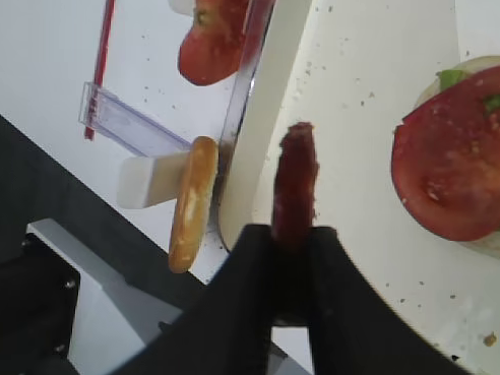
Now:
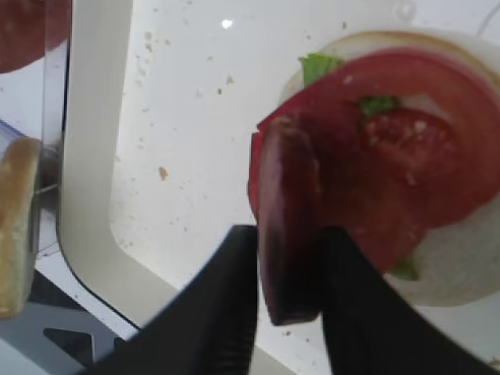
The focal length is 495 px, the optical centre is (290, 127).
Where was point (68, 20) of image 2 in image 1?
[259, 49]
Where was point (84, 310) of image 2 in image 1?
hidden
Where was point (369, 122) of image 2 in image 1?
[492, 113]
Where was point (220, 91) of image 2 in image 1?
[362, 103]
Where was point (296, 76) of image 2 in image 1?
[431, 87]
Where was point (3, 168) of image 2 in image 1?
[196, 152]
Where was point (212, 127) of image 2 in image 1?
[353, 131]
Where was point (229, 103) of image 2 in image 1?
[369, 112]
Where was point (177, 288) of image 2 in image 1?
hidden
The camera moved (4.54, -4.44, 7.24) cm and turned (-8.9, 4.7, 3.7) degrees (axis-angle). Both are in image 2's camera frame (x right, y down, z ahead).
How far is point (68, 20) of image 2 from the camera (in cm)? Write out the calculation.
Match in image 1: (259, 49)
Lens distortion: small
Without the rotation = (259, 49) rotated by (8.9, -4.7, -3.7) degrees = (208, -30)
Disparity in x = 208 - 68 = 140 px
Pixels from centre = 208 - 290 = -82 px
Depth = (focal length * move right - pixels from centre * move ahead) / disparity = (495 * 4.54 - (-82) * 7.24) / 140 = (2247.3 - (-593.68)) / 140 = 2840.98 / 140 = 20.3 cm
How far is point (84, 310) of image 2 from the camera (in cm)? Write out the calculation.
Match in image 1: hidden, so can't triangulate
Estimated depth: about 42.7 cm
